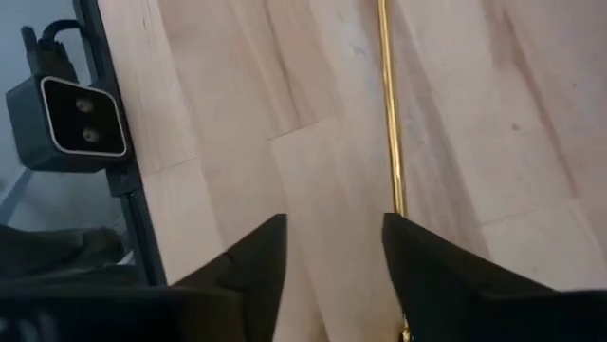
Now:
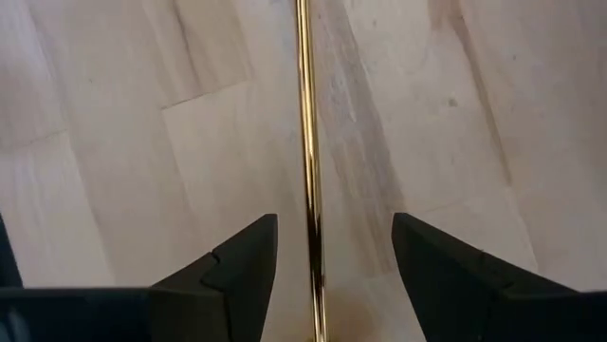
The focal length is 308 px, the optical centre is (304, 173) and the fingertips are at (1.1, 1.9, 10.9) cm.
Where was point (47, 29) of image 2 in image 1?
[187, 83]
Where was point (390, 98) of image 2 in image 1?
[459, 125]
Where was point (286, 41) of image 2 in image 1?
[369, 81]
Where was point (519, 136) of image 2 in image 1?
[583, 153]
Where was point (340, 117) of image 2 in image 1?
[415, 142]
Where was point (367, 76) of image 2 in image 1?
[439, 108]
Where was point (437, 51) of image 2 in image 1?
[500, 84]
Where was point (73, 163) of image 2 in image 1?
[203, 183]
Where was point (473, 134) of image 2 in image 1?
[538, 153]
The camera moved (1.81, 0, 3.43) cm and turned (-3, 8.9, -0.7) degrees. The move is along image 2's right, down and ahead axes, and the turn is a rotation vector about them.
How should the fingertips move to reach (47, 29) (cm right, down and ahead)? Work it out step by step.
Match in image 1: (187, 83)
Lens distortion: small
Corrected for the turn = (187, 83) rotated by (3, -8.9, 0.7) degrees = (127, 56)
Parallax in x = 127 - 47 = 80 px
Pixels from centre = 127 - 304 = -177 px
Depth = (focal length * move right - pixels from centre * move ahead) / parallax = (308 * 1.81 - (-177) * 3.43) / 80 = (557.48 - (-607.11)) / 80 = 1164.59 / 80 = 14.6 cm
Right of the camera: about -12.4 cm
Down from the camera: about -6.8 cm
From the fingertips = (right, down, depth) - fingertips = (-12.4, -6.8, 14.6) - (1.1, 1.9, 10.9) = (-13.5, -8.7, 3.7) cm
Would closing now pinch that exact spot? no
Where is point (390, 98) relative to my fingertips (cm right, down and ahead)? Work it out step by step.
Match in image 1: (459, 125)
Lens distortion: small
Corrected for the turn = (459, 125) rotated by (3, -8.9, 0.7) degrees = (405, 113)
Parallax in x = 405 - 390 = 15 px
Pixels from centre = 405 - 304 = 101 px
Depth = (focal length * move right - pixels from centre * move ahead) / parallax = (308 * 1.81 - 101 * 3.43) / 15 = (557.48 - 346.43) / 15 = 211.05 / 15 = 14.1 cm
Right of the camera = (x - centre x) * depth / focal length = (390 - 304) * 14.1 / 308 = 3.9 cm
Down from the camera = (y - centre y) * depth / focal length = (98 - 173) * 14.1 / 308 = -3.4 cm
From the fingertips = (right, down, depth) - fingertips = (3.9, -3.4, 14.1) - (1.1, 1.9, 10.9) = (2.8, -5.3, 3.2) cm
Would closing now pinch that exact spot? no
